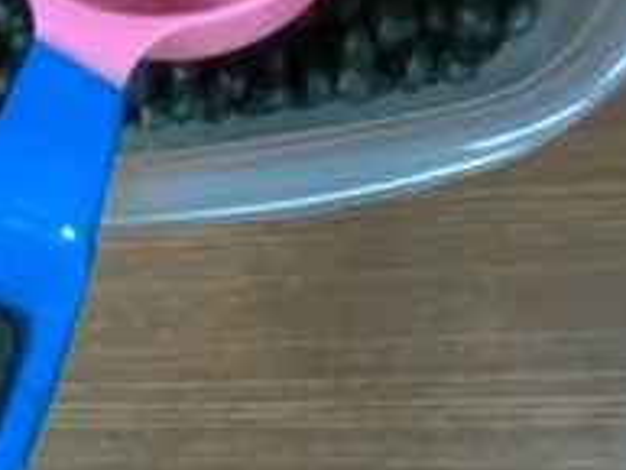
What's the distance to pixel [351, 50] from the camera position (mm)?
about 209mm
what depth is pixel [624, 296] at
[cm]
about 25.8cm
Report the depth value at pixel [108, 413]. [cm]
about 25.3cm
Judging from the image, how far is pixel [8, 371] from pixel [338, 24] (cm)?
about 9.9cm
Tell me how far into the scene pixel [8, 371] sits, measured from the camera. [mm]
about 157mm
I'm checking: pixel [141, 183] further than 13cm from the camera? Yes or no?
yes
